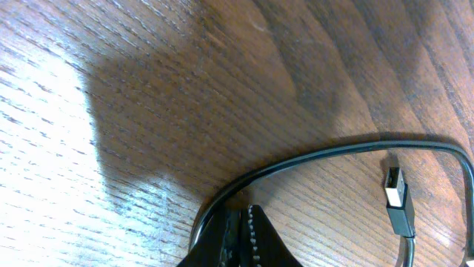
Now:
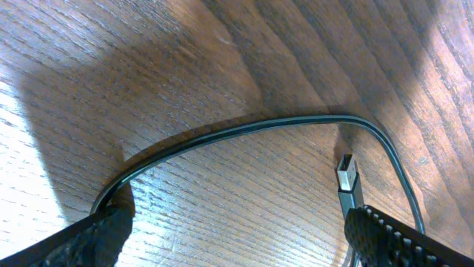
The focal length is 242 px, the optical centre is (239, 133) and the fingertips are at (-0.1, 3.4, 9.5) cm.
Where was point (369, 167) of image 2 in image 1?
[407, 174]
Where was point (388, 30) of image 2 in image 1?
[445, 17]
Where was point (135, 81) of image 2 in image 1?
[154, 73]
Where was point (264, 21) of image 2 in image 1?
[304, 5]
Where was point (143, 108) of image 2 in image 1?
[164, 105]
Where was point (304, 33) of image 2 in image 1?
[349, 19]
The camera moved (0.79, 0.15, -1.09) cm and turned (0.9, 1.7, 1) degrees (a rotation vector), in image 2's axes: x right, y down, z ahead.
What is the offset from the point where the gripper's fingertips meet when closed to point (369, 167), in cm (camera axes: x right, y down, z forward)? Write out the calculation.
Same point in image 1: (407, 174)
Lens distortion: small
Without the rotation = (407, 174) rotated by (-0.9, -1.7, -1) degrees = (398, 174)
Parallax in x = 398 − 369 = 29 px
Pixels from centre = 398 − 239 = 159 px
Depth = (focal length × move right − pixels from centre × move ahead) ÷ parallax = (242 × 0.79 − 159 × (-1.09)) ÷ 29 = (191.18 − (-173.31)) ÷ 29 = 364.49 ÷ 29 = 12.6 cm
Right of the camera = (x − centre x) × depth ÷ focal length = (369 − 239) × 12.6 ÷ 242 = 6.8 cm
Down from the camera = (y − centre y) × depth ÷ focal length = (167 − 133) × 12.6 ÷ 242 = 1.8 cm
Offset = (right, down, depth) − fingertips = (6.8, 1.8, 12.6) − (-0.1, 3.4, 9.5) = (6.9, -1.6, 3.1) cm
If I closed now, would that point be between the fingertips? no
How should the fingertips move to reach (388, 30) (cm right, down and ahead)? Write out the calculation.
Same point in image 1: (445, 17)
Lens distortion: small
Without the rotation = (445, 17) rotated by (-0.9, -1.7, -1) degrees = (430, 21)
Parallax in x = 430 − 388 = 42 px
Pixels from centre = 430 − 239 = 191 px
Depth = (focal length × move right − pixels from centre × move ahead) ÷ parallax = (242 × 0.79 − 191 × (-1.09)) ÷ 42 = (191.18 − (-208.19)) ÷ 42 = 399.37 ÷ 42 = 9.5 cm
Right of the camera ≈ 6.0 cm
Down from the camera ≈ -4.1 cm
Offset = (right, down, depth) − fingertips = (6.0, -4.1, 9.5) − (-0.1, 3.4, 9.5) = (6.1, -7.5, 0.0) cm
If I closed now, would that point be between the fingertips? no
